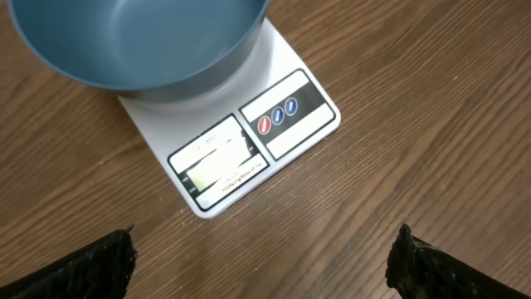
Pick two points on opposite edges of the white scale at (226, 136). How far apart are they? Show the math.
Actual span ~ 15.0 cm
Edge pixels: (161, 162), (304, 64)
Span in the image = sqrt((304 - 161)**2 + (162 - 64)**2) = 173 px
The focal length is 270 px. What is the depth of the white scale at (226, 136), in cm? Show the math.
Depth = focal length * actual span / span in the image = 270 * 15.0 / 173 = 23.4 cm
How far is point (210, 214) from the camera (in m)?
0.220
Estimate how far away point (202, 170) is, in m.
0.224
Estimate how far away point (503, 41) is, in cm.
26.9
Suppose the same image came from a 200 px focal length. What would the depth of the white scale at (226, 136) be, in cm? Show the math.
Depth = focal length * actual span / span in the image = 200 * 15.0 / 173 = 17.3 cm
